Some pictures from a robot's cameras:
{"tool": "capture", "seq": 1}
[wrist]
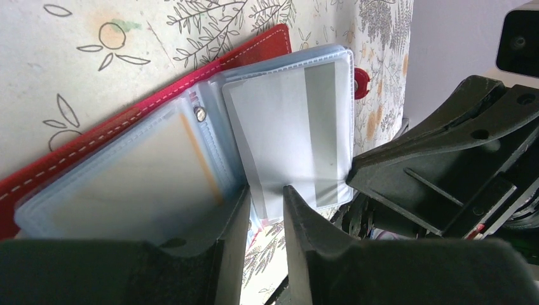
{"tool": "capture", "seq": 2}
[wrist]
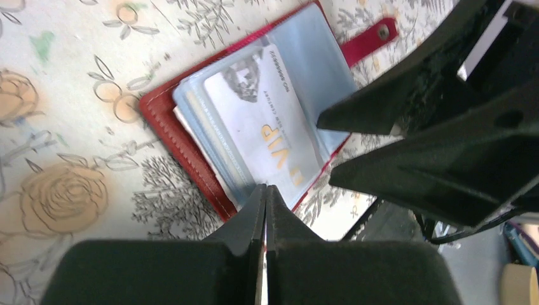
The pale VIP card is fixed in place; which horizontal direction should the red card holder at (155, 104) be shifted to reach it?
Right
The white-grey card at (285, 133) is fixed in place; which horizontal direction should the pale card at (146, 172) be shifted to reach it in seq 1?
Right
